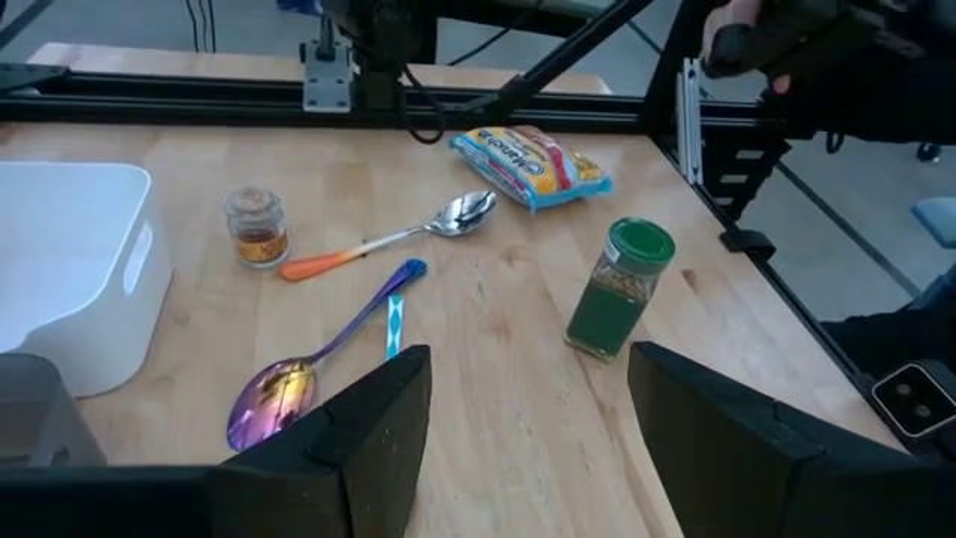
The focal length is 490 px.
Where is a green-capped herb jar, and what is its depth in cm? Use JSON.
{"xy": [620, 287], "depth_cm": 32.3}
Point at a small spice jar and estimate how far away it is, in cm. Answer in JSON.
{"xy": [257, 226], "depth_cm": 36.4}
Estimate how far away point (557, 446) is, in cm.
32.1
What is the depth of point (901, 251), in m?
2.024
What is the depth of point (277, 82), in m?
0.560
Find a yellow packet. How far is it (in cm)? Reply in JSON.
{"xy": [534, 162], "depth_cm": 47.6}
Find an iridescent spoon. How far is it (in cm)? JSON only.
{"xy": [275, 401], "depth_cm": 30.2}
